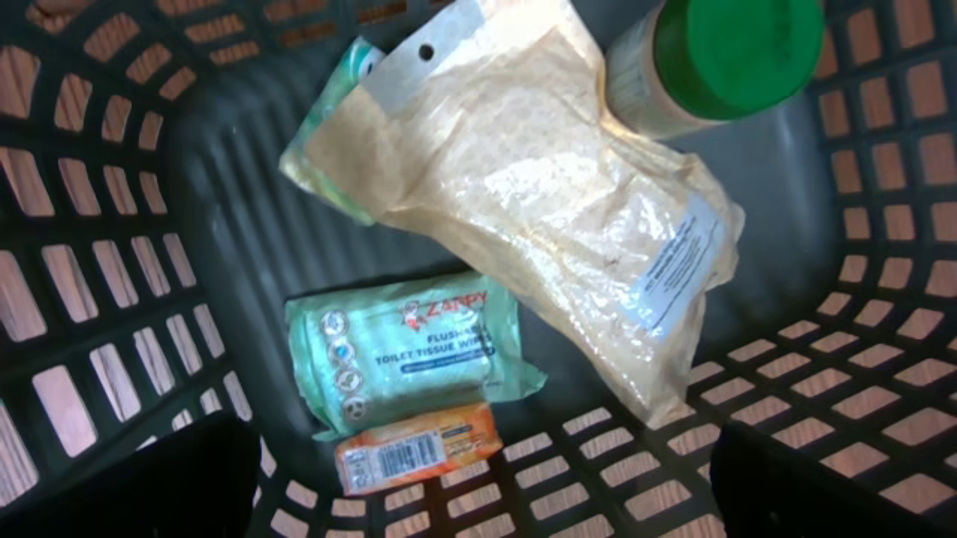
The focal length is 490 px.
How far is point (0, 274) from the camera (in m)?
0.135
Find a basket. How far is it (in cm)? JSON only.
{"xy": [165, 238], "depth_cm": 21.7}
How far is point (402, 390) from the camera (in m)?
0.254
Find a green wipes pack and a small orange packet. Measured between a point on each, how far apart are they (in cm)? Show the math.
Green wipes pack: at (407, 348), depth ≈ 25.1 cm
Small orange packet: at (416, 449), depth ≈ 22.5 cm
Gap across the image ≈ 4.3 cm
Depth gap = 25.1 - 22.5 = 2.6 cm
Distance = sqrt(gap across the image^2 + depth gap^2) = sqrt(4.3^2 + 2.6^2) = 5.0 cm
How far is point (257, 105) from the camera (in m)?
0.246
